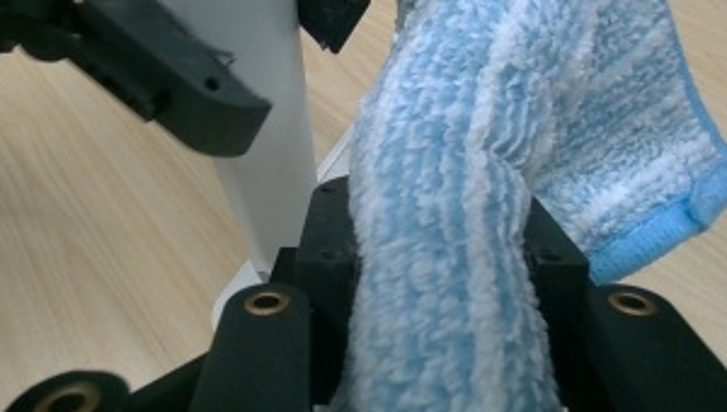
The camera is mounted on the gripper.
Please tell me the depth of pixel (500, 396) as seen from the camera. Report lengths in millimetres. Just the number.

61

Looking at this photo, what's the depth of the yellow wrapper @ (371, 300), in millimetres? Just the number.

not found

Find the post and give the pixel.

(233, 52)

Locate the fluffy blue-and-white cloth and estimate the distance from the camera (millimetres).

(512, 112), 87 mm

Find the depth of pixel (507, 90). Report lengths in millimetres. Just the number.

87

